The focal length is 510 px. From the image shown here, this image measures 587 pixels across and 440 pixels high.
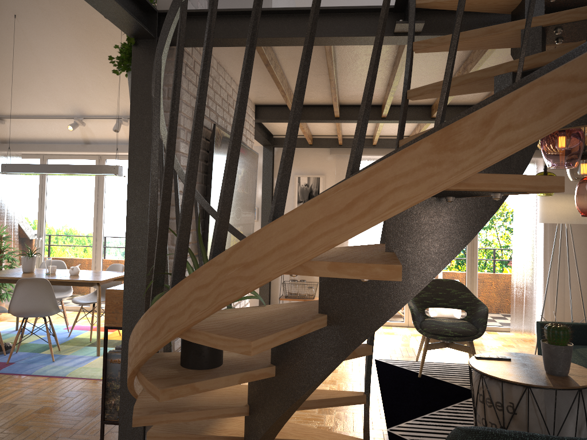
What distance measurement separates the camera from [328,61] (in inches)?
119

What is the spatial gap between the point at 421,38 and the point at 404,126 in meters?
0.57

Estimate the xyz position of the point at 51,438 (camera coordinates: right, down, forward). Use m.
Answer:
(-1.53, 1.52, 3.22)

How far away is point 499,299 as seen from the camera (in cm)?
665

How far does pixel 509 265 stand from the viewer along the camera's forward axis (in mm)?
6653

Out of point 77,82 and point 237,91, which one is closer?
point 237,91

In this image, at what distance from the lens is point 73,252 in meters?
7.34

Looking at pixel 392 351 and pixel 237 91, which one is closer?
pixel 237 91

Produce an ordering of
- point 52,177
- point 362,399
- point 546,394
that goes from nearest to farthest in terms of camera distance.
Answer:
point 362,399
point 546,394
point 52,177

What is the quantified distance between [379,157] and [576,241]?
267 centimetres

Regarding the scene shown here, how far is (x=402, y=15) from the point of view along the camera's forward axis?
2.56 meters

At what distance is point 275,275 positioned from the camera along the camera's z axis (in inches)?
51.8

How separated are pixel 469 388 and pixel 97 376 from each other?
3.21 m

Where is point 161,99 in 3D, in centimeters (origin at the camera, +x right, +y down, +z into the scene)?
(-55, -41, 214)

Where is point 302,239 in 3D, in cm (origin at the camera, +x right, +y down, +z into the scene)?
(2, 10, 129)

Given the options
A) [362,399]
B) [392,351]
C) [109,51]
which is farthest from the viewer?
[109,51]

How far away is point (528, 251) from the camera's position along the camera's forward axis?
21.0 ft

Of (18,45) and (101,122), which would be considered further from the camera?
(101,122)

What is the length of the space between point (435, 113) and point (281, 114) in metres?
1.43

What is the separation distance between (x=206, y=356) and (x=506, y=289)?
226 inches

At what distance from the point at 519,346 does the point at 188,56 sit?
199 inches

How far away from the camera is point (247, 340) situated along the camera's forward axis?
1379 millimetres

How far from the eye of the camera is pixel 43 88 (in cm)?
643
